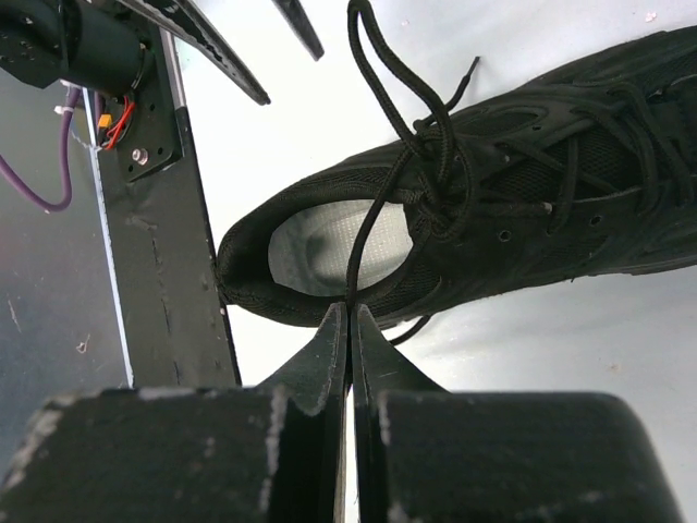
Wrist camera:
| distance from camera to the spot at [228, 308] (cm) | 33.4 |
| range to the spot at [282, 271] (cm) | 23.1 |
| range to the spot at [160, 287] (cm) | 36.5 |
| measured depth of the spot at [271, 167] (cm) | 31.5 |
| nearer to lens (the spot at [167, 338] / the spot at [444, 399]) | spot at [444, 399] |
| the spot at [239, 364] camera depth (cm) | 32.9 |
